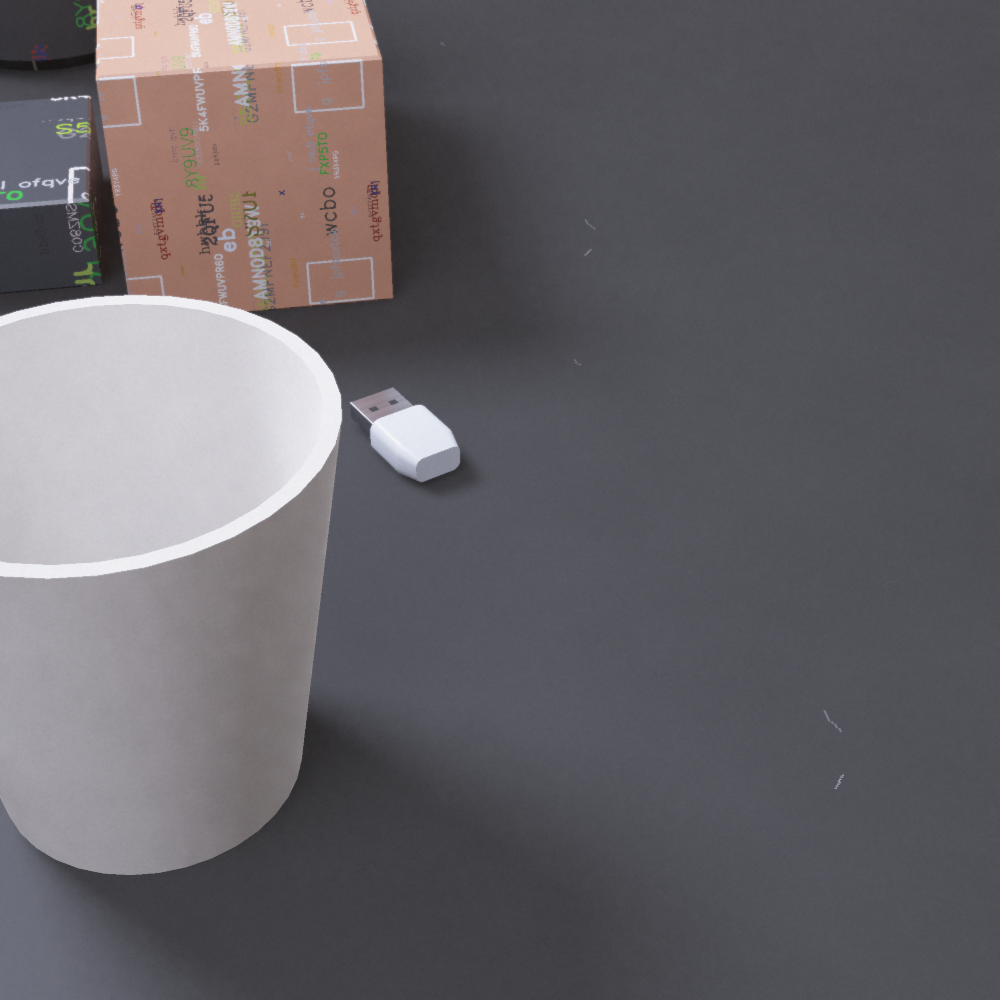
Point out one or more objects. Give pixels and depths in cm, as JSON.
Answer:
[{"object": "cup", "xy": [172, 639], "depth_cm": 27.1}, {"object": "box", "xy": [247, 150], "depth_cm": 43.6}]

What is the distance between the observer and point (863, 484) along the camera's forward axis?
403mm

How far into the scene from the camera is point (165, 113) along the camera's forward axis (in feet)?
1.40

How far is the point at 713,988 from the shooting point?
29.3 cm

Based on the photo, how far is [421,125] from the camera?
0.55 meters

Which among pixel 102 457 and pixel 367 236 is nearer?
pixel 102 457

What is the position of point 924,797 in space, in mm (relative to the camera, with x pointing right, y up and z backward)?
(78, -55, -327)

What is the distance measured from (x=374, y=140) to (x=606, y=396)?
0.283ft

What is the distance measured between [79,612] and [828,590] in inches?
6.80

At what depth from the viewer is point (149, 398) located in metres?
0.33

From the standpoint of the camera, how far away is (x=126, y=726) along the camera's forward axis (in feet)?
0.93

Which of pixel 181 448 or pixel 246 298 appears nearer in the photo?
pixel 181 448

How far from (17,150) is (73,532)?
186 millimetres

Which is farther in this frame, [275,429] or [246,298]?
[246,298]

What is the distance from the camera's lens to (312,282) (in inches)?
18.16

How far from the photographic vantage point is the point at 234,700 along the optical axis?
28.9 centimetres

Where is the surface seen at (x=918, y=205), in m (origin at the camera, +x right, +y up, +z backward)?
(0.120, 0.085, -0.510)

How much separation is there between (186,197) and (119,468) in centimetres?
12.9
